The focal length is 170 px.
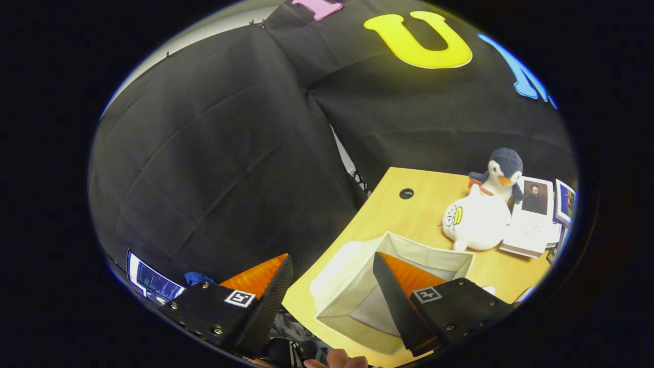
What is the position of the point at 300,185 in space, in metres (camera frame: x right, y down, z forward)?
(-0.171, -0.030, 0.890)

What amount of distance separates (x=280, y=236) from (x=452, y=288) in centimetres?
90.7

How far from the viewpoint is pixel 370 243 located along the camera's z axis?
1.634 feet

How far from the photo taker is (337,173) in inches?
40.48

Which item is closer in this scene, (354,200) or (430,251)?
(430,251)

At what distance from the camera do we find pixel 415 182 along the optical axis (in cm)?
63.2

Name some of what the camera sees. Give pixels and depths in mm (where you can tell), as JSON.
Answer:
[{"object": "screen", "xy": [153, 281]}, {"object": "penguin", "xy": [503, 171]}, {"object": "storage box", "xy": [352, 286], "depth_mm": 278}, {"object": "wooden table", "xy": [424, 209], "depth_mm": 515}]

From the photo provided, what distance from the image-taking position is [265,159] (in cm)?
74.4

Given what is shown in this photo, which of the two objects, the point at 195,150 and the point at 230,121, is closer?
the point at 195,150

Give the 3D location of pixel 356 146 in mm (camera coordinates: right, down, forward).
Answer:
(137, -292, 927)

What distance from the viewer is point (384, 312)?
0.303m

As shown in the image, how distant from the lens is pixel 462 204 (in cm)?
33.6

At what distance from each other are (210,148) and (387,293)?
0.793 meters

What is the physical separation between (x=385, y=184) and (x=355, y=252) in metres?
0.371

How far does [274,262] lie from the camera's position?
12.3 cm

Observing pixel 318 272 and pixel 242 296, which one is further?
pixel 318 272

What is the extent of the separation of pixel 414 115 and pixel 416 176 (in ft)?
0.969

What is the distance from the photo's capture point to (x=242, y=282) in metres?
0.085
